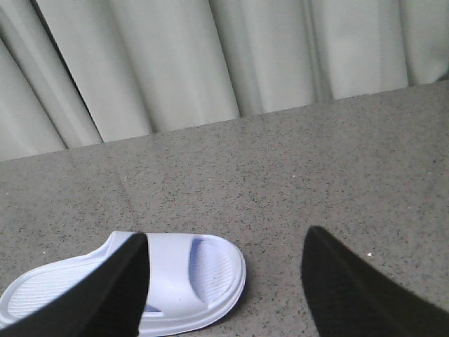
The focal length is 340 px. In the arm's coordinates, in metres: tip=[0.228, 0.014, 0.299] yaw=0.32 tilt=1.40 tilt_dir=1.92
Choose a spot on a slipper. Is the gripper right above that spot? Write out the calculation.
Slipper: at (197, 270)
Going straight down, the gripper lands: below the image
Offset right in the image ≈ -0.063 m
Offset up in the image ≈ 0.142 m
Image right, in the arm's axes = (cos(yaw), sin(yaw)) = (cos(0.32), sin(0.32)) = (0.949, 0.315)
Image up, in the arm's axes = (-sin(yaw), cos(yaw)) = (-0.315, 0.949)
Move = offset right × image right + offset up × image up = -0.063 × (0.949, 0.315) + 0.142 × (-0.315, 0.949) = (-0.105, 0.115) m
Target = tip + move = (0.228, 0.014) + (-0.105, 0.115) = (0.123, 0.129) m
Length of the move = √((-0.105)² + 0.115²) = 0.156 m
Lined up (within 0.02 m)? 0.156 ≥ 0.02, so no
